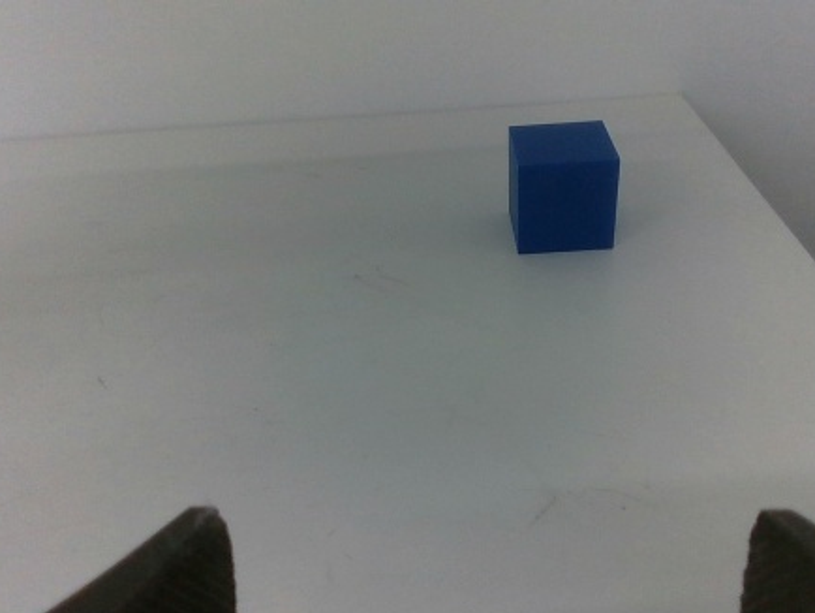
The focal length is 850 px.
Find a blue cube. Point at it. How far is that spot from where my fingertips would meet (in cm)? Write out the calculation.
Where the fingertips would meet: pixel (485, 572), depth ≈ 11.9 cm
Blue cube: pixel (564, 160), depth ≈ 42.2 cm
Ahead = object depth − fingertip depth = 42.2 − 11.9 = 30.3 cm
Right of the fingertips ≈ 5.8 cm
Down from the fingertips ≈ -12.2 cm
Distance = √(ahead² + right² + down²) = √(30.3² + 5.8² + (-12.2)²) = 33.2 cm
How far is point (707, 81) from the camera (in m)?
0.623
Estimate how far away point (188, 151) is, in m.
0.592
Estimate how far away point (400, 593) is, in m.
0.276
